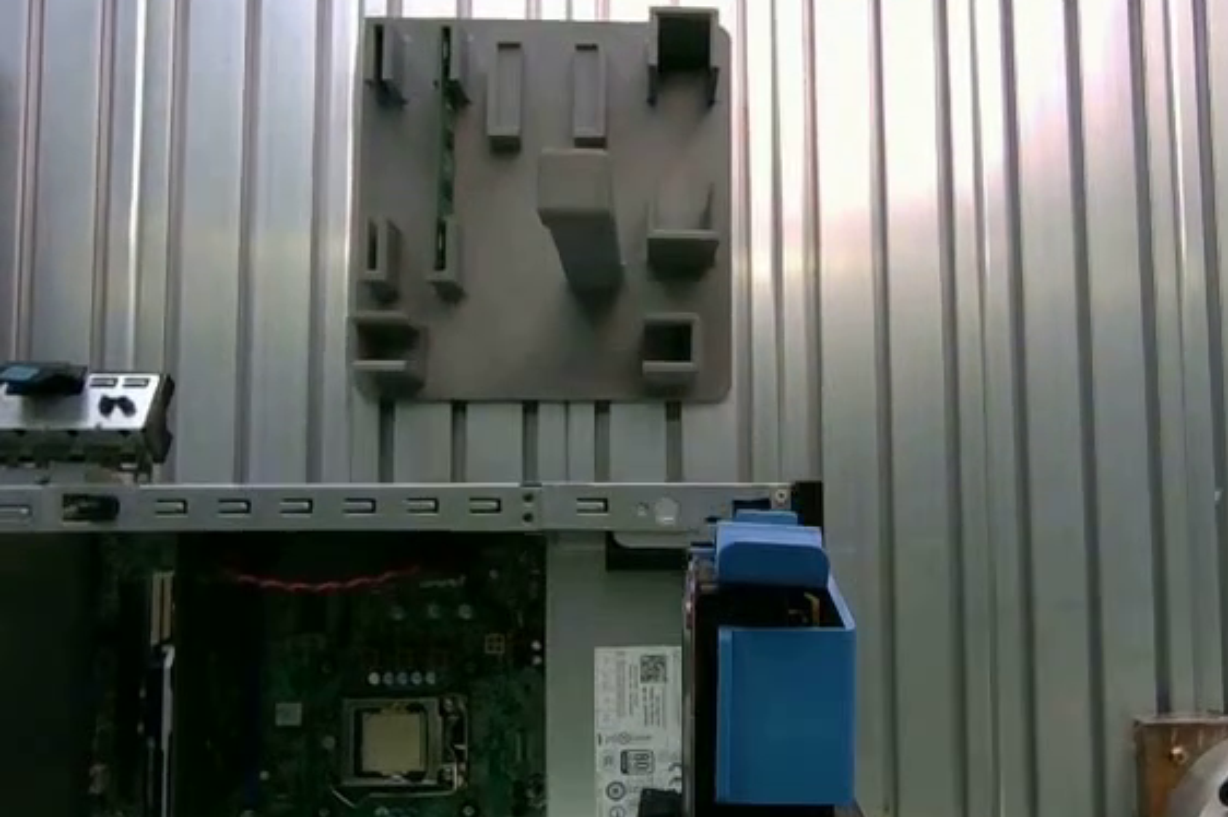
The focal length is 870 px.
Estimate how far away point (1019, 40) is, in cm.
50.9
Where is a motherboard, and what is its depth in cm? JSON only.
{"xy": [317, 739], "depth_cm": 44.7}
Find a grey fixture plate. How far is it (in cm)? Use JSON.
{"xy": [497, 123], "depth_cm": 47.2}
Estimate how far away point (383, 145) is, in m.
0.48
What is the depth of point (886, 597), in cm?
48.4
